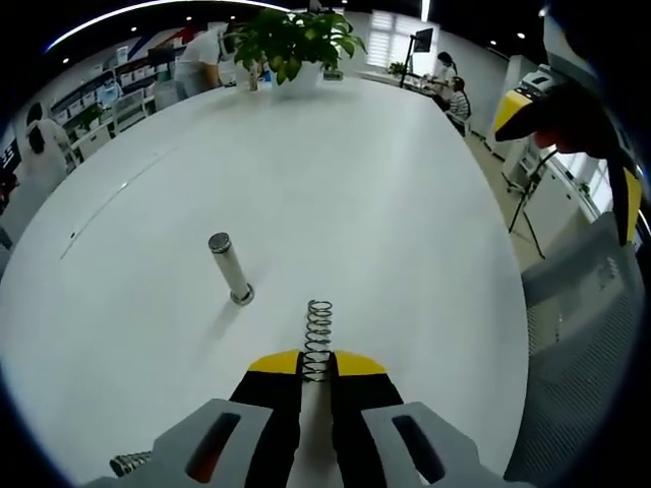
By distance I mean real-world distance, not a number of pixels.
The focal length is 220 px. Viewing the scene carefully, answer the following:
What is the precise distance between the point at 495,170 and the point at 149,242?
159.79 inches

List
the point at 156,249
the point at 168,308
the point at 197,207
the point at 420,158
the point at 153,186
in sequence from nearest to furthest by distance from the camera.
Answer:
the point at 168,308, the point at 156,249, the point at 197,207, the point at 153,186, the point at 420,158

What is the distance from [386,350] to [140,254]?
22.6 cm

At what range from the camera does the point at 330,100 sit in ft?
1.747

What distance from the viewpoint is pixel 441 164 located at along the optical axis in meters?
0.309

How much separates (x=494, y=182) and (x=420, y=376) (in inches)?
128.36

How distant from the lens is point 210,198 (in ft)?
0.675

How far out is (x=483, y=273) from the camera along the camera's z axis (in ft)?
0.555

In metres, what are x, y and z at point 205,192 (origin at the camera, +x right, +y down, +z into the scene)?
(-0.129, -0.069, 0.213)

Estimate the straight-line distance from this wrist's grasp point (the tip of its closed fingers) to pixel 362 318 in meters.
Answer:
0.037

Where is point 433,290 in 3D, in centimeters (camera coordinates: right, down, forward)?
(9.2, 3.0, 15.6)

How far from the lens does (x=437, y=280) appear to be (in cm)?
16.2

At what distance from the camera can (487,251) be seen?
18.9 centimetres

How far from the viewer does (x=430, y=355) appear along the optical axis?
12.3 centimetres

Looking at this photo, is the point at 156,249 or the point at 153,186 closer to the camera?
the point at 156,249

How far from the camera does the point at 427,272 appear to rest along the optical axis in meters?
0.166

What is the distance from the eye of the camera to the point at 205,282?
14.6 cm

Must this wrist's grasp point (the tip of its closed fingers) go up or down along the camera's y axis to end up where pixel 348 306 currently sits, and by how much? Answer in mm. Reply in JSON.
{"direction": "up", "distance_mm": 22}

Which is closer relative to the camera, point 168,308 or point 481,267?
point 168,308

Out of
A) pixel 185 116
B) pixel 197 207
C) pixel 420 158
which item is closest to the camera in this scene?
pixel 197 207

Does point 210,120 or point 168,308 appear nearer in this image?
point 168,308

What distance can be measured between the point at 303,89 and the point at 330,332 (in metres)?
0.682

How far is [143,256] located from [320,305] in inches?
6.72

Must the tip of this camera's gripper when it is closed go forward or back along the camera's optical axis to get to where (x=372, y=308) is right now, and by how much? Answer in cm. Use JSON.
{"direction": "forward", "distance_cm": 2.9}

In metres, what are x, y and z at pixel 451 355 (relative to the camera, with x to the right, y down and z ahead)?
(0.095, 0.074, 0.122)

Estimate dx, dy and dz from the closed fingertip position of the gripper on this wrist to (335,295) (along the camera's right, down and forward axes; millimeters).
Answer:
(7, -29, 33)
